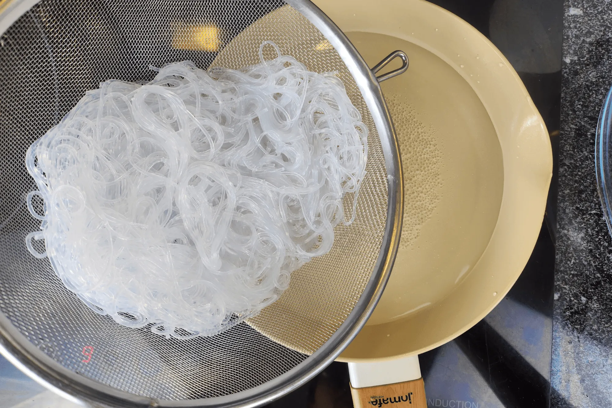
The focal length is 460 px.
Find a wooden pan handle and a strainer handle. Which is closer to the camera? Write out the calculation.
Wooden pan handle: pixel (391, 395), depth ~ 28.6 cm
Strainer handle: pixel (388, 61), depth ~ 24.6 cm
Compare the depths: 24.6 < 28.6
Closer: strainer handle
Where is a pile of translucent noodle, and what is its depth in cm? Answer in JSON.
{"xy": [194, 190], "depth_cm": 24.8}
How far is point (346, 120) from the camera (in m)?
0.27
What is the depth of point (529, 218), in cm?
28.1
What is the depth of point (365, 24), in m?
0.29
